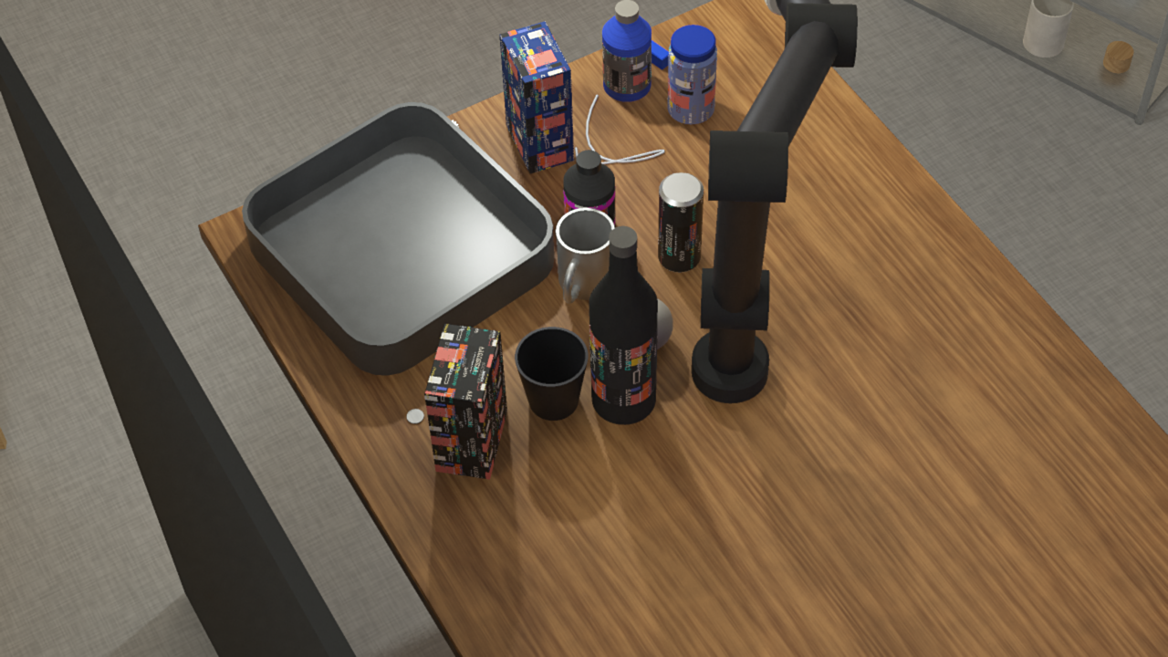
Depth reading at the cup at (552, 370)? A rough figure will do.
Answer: 2.4 m.
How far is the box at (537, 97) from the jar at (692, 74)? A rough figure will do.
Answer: 0.2 m.
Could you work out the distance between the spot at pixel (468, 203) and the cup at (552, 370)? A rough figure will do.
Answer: 0.3 m.
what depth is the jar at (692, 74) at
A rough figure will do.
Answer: 2.5 m.
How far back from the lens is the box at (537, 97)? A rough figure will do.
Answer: 2.5 m.
